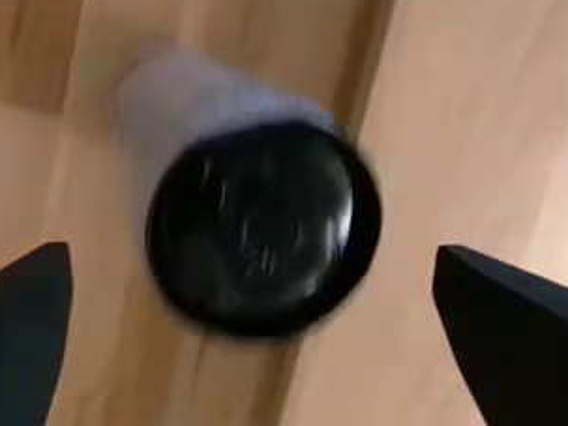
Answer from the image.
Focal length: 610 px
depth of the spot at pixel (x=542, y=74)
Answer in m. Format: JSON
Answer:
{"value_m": 0.280}
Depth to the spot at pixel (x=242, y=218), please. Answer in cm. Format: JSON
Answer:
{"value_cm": 12.8}
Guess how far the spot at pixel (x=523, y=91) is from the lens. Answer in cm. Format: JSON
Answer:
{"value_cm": 28.0}
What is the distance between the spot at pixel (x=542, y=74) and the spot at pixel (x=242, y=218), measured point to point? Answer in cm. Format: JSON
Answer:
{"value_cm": 20.5}
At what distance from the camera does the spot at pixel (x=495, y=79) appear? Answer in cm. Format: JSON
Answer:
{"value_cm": 27.3}
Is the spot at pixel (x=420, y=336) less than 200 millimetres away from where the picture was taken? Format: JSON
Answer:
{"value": false}
